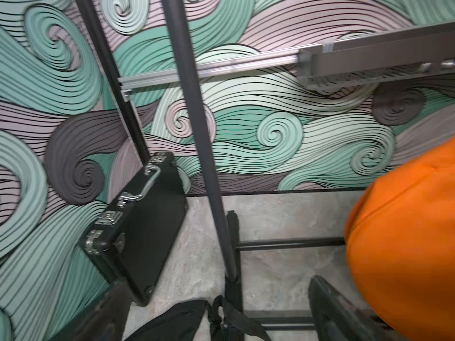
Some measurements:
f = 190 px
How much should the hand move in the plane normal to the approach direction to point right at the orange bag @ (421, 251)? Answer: right by 26.5 cm, then down by 10.7 cm
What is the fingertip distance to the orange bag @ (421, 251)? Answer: 30.8 cm
